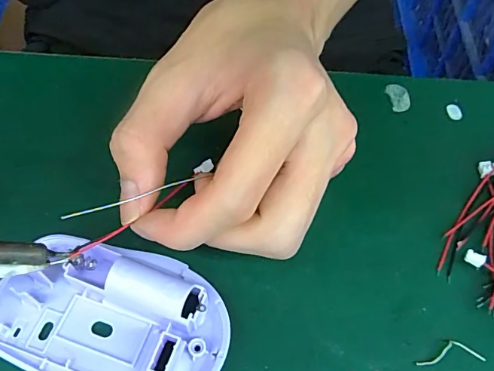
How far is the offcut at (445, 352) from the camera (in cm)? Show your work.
Edges: (414, 363), (485, 358)
Real size ≈ 2.7 cm
Apparent size = √((485 − 414)² + (363 − 358)²) = 71 px
Focal length ≈ 420 px
Distance = focal length × real size ÷ apparent size = 420 × 2.7 ÷ 71 = 16.0 cm
